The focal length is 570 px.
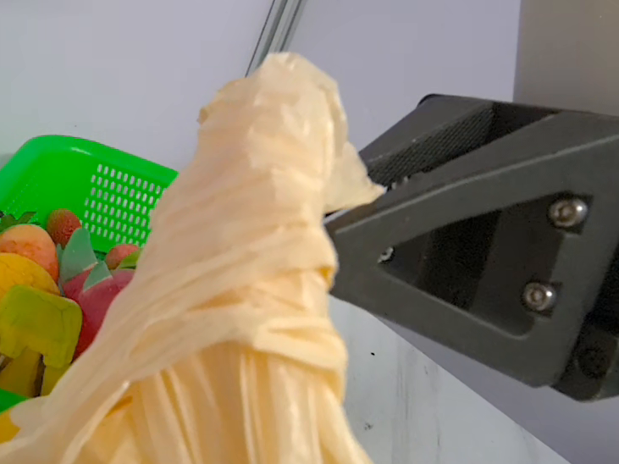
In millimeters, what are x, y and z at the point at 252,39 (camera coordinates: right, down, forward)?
(-88, -248, 839)

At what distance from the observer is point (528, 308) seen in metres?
0.174

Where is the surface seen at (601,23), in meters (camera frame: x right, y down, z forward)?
(0.071, -0.049, 0.186)

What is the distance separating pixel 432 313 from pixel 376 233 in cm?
2.9

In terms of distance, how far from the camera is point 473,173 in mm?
156

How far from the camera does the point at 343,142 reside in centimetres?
12.3

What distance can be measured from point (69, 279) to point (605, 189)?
314 mm

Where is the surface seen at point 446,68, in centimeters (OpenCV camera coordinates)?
(14.2, -17.3, 76.8)

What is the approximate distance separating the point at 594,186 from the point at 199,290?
11.4 cm

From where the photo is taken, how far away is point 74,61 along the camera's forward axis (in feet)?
1.961

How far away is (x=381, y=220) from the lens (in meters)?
0.146

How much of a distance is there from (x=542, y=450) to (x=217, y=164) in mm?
668

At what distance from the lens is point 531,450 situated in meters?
0.669

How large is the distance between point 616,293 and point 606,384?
0.077ft

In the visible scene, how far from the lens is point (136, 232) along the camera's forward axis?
1.961 feet

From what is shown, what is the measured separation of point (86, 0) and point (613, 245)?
21.77 inches

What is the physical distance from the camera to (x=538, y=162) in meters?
0.158

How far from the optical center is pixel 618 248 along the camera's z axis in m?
0.185
